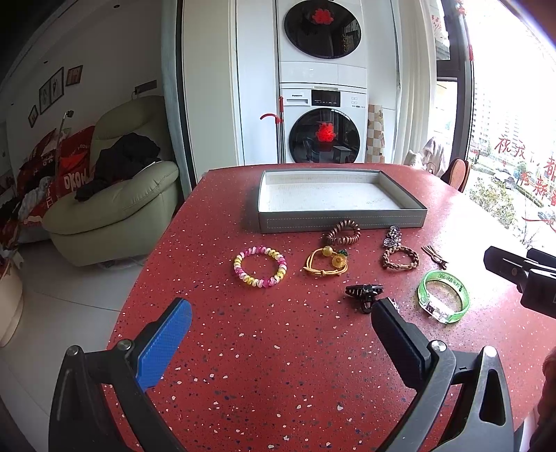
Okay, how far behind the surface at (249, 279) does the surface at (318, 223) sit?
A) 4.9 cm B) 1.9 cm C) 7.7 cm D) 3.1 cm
C) 7.7 cm

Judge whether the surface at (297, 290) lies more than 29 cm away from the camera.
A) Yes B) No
B) No

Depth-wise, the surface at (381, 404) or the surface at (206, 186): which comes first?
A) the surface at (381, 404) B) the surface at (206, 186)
A) the surface at (381, 404)

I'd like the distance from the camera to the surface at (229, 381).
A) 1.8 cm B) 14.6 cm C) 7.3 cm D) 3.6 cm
B) 14.6 cm

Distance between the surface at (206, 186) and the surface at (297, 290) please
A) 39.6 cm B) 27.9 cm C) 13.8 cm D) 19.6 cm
A) 39.6 cm

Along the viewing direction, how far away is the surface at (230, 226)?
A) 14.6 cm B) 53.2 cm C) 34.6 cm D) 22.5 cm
C) 34.6 cm

